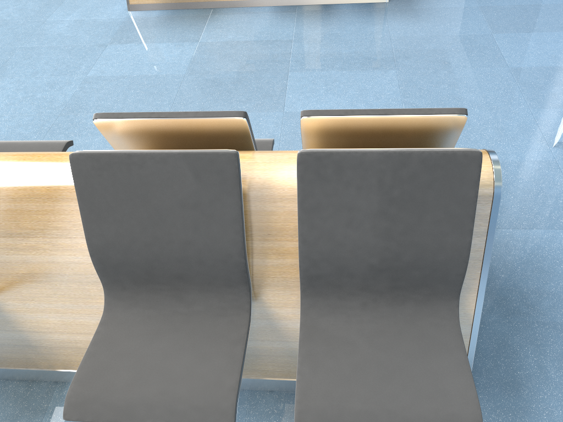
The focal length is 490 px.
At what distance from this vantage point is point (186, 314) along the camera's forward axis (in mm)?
1582

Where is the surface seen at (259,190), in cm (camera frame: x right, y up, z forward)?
(-7, 6, 145)

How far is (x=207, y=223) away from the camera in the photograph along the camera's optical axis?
1.43 m

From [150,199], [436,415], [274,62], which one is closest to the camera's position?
[436,415]

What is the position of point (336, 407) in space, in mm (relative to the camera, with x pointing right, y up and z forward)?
(147, -530, 1312)

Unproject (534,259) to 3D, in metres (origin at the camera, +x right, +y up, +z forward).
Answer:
(1.10, -0.21, 2.13)

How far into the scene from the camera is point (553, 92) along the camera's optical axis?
3.01 meters

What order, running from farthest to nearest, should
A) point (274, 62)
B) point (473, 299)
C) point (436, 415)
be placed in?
1. point (274, 62)
2. point (473, 299)
3. point (436, 415)

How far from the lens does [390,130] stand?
4.92 feet

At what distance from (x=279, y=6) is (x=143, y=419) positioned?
3.70m

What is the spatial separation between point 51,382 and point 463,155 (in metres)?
1.68

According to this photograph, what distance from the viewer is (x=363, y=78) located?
129 inches

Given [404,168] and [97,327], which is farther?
[97,327]

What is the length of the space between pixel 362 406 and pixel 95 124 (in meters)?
1.16

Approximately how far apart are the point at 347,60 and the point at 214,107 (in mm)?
1040

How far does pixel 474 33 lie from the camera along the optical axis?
362cm

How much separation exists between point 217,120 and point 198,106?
5.77 feet

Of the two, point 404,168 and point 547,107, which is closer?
point 404,168

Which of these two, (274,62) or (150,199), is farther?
(274,62)

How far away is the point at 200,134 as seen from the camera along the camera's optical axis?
1.57 metres

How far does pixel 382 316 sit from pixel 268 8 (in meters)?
3.39

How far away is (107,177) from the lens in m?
1.40

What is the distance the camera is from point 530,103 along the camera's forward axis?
2948 millimetres
